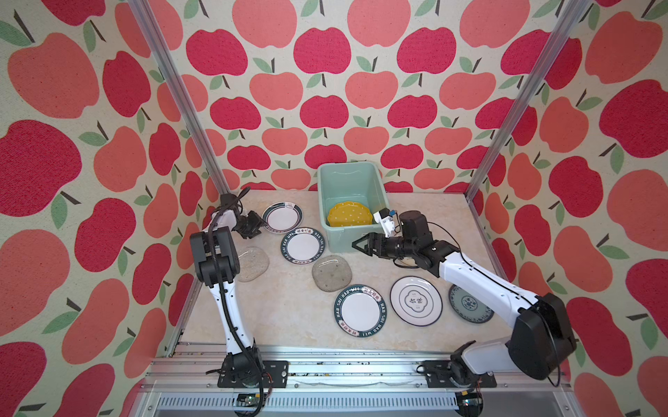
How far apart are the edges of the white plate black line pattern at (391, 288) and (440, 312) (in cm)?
17.8
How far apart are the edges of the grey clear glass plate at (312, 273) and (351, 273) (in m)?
0.149
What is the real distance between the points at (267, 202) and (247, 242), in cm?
23.1
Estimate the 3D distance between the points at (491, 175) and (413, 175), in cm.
33.4
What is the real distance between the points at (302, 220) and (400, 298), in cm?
51.1
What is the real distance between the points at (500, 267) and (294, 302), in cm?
83.7
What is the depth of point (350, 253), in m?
1.025
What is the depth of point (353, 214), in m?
1.144
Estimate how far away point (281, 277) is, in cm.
96.2
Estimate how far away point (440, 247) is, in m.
0.615
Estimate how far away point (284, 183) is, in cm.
123.1
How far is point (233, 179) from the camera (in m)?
1.208
